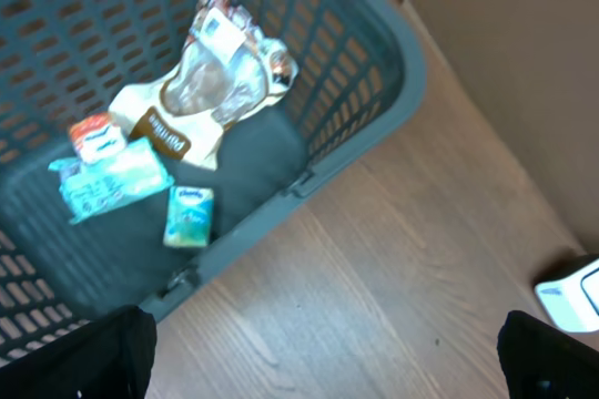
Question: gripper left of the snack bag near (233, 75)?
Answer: No

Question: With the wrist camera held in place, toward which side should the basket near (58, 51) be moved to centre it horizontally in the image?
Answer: Right

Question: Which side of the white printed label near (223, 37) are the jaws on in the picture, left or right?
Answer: Right

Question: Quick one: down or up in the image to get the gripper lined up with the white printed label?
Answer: Up

